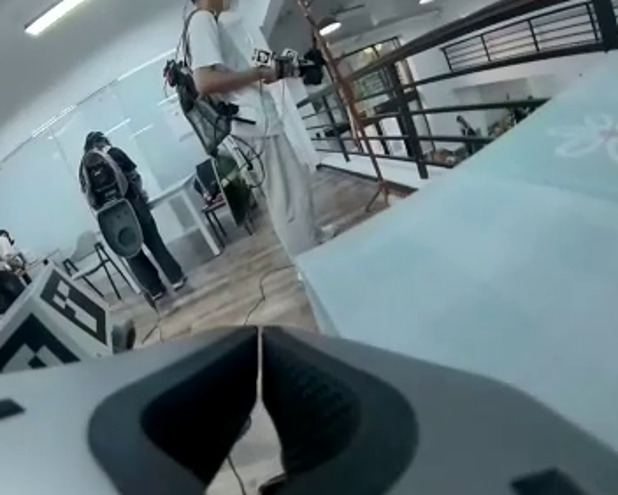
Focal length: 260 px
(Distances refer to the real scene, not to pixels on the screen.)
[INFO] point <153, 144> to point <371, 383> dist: 368.9 cm
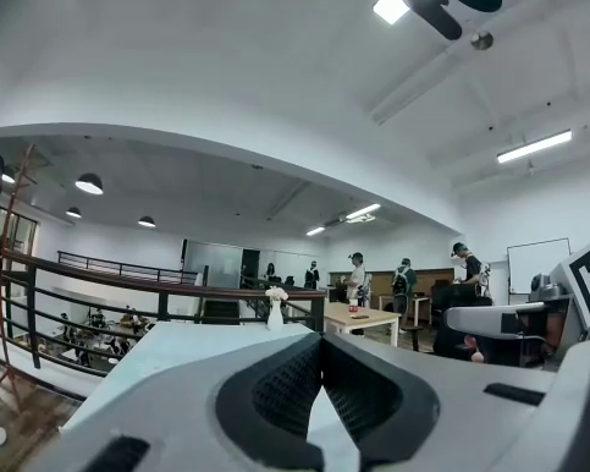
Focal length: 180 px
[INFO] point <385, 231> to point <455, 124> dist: 379.7 cm
